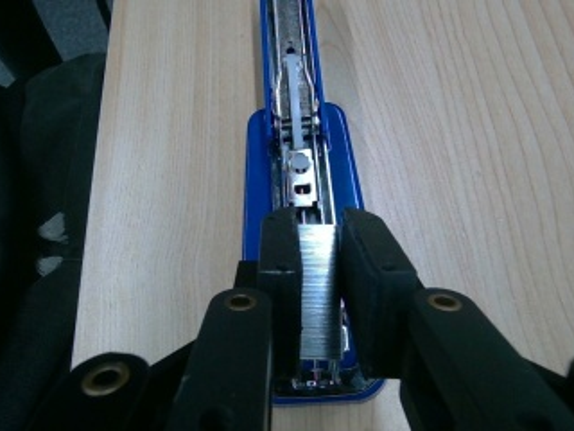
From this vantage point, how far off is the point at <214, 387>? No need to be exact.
0.05 meters.
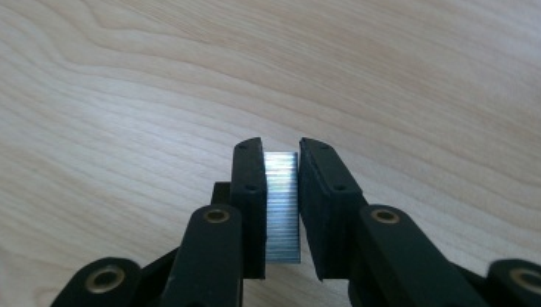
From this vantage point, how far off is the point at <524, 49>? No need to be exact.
0.16 meters.
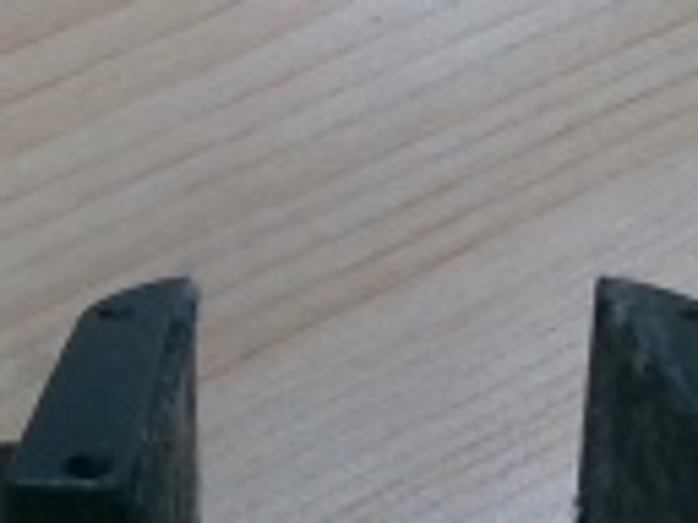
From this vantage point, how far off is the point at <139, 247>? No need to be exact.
0.17 meters.
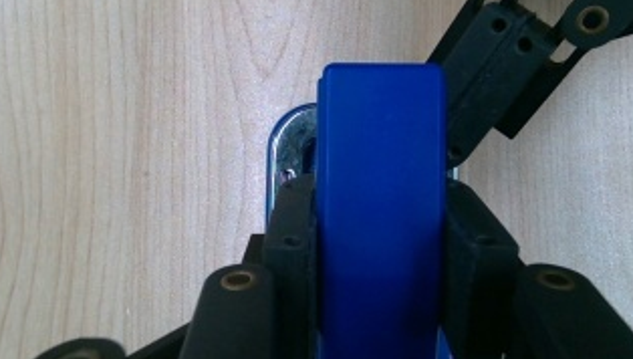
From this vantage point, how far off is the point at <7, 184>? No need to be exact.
0.15 meters.
